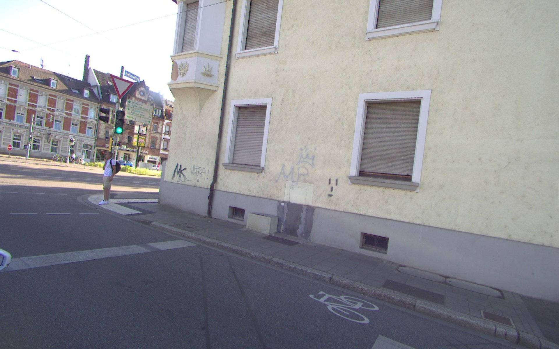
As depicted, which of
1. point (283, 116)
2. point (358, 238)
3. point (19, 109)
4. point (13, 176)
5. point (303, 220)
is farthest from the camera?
point (19, 109)

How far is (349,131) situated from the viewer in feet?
22.6

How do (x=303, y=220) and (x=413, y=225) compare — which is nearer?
(x=413, y=225)

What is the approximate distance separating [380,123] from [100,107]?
61.5 meters

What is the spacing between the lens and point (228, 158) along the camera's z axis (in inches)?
349

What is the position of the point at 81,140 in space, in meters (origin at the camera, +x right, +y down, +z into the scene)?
(-36.38, -7.38, 52.41)

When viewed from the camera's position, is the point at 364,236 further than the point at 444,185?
Yes

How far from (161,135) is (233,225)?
64.7 meters

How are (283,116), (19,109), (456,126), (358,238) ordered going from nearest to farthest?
(456,126) → (358,238) → (283,116) → (19,109)

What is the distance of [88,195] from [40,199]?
8.39ft

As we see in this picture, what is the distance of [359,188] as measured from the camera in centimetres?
674

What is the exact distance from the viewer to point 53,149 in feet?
172

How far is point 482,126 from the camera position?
557 centimetres

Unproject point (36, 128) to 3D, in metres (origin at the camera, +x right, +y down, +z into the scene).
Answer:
(-39.54, -8.43, 46.59)

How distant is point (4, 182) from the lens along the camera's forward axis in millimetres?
11383

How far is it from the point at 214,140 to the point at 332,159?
410 cm

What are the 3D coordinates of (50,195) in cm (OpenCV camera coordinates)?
(-808, 44, 1007)

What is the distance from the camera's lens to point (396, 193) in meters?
6.29

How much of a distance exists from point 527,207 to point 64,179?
19486 millimetres

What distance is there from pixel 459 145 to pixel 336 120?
8.85ft

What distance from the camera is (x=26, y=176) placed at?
1507cm

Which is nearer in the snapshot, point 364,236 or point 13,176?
point 364,236

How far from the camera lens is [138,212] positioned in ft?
29.0
